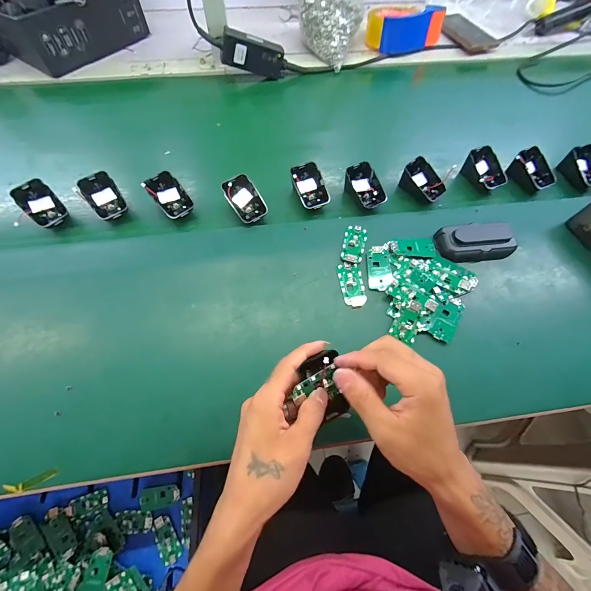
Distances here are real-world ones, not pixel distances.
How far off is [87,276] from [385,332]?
398 mm

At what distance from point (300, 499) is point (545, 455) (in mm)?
680

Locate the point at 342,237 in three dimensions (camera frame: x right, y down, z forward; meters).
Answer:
(0.067, -0.083, 0.429)

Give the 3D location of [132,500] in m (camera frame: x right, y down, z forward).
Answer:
(-0.266, 0.335, 0.489)

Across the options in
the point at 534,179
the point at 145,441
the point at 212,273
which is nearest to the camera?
the point at 145,441

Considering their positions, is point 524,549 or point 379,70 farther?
point 379,70

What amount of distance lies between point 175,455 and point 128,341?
0.15 meters

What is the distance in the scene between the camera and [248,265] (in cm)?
40.4

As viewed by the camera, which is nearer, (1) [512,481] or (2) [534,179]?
(2) [534,179]

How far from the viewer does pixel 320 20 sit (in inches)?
23.26

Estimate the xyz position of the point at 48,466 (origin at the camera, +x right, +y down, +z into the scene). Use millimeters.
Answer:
(-254, 176, 309)

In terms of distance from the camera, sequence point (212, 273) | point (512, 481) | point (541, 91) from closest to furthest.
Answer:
1. point (212, 273)
2. point (541, 91)
3. point (512, 481)

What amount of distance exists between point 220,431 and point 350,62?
745 millimetres

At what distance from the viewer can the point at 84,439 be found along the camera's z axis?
12.62 inches

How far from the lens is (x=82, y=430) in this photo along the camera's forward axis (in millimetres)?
325

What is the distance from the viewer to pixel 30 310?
371 millimetres

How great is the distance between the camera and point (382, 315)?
1.270 ft

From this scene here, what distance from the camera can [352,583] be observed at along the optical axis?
1.228 ft

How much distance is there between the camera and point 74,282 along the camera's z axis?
393mm

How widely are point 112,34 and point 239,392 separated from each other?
772 millimetres

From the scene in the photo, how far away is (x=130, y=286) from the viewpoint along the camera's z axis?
0.40m

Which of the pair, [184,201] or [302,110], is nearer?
[184,201]

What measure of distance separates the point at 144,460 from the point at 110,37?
0.80 metres
